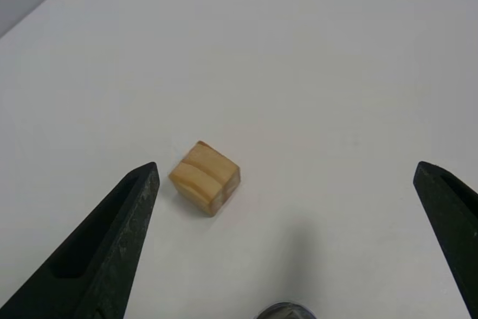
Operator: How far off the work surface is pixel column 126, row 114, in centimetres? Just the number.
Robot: 0.0
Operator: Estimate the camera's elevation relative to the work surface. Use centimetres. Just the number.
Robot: 18.6
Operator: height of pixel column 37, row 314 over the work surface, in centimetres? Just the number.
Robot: 11.6
